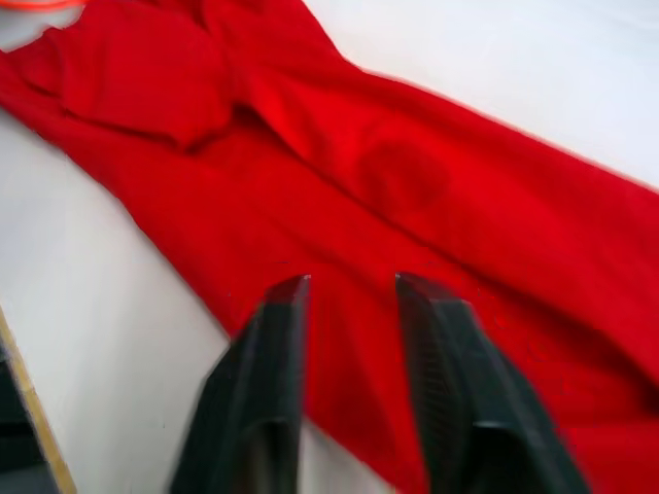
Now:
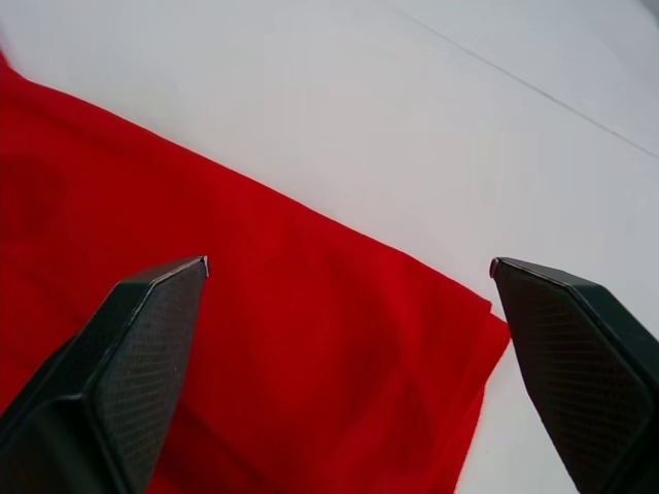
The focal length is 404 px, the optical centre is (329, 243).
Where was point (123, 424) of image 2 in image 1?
on the gripper
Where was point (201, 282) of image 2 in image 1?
on the gripper
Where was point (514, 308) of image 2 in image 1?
on the gripper
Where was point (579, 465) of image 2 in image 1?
on the gripper
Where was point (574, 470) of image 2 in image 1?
on the gripper
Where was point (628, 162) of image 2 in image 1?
out of view
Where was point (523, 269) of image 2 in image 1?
on the gripper
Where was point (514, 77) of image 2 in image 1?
out of view
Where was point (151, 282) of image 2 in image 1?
on the gripper
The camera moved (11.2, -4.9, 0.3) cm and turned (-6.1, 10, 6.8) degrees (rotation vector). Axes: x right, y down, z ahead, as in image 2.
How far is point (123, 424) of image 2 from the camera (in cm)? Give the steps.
Same point in image 1: it moves with the camera, so can't triangulate
Depth ≈ 6.0 cm
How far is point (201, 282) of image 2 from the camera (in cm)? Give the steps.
Same point in image 1: it moves with the camera, so can't triangulate
Depth ≈ 9.9 cm
